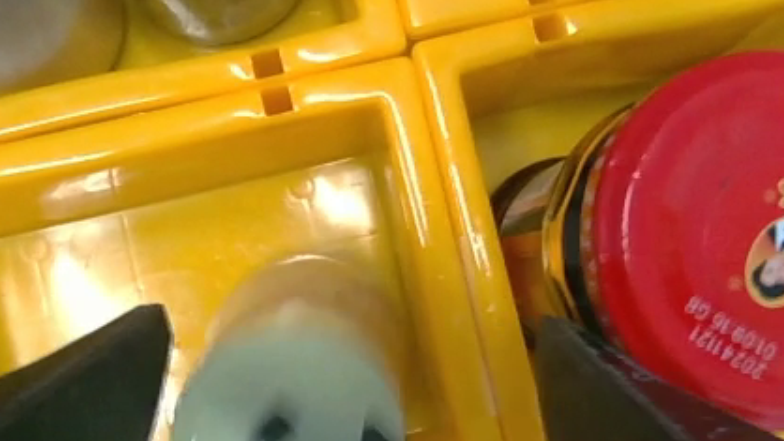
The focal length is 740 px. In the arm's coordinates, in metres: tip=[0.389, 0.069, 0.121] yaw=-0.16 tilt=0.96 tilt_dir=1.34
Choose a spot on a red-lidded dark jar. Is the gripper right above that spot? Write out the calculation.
Red-lidded dark jar: pixel (753, 231)
Going straight down, the gripper lands at: (352, 328)
Gap right in the image: about 0.064 m
Gap up in the image: about 0.017 m
Image right, in the arm's axes = (cos(yaw), sin(yaw)) = (cos(-0.16), sin(-0.16)) = (0.987, -0.159)
Image up, in the arm's axes = (-sin(yaw), cos(yaw)) = (0.159, 0.987)
Move = gap right * image right + gap up * image up = 0.064 * (0.987, -0.159) + 0.017 * (0.159, 0.987) = (0.066, 0.007) m
New position = tip + move = (0.389, 0.069) + (0.066, 0.007) = (0.455, 0.076) m
Length of the move = sqrt(0.066^2 + 0.007^2) = 0.066 m
Lined up (within 0.02 m)? 0.066 >= 0.02, so no
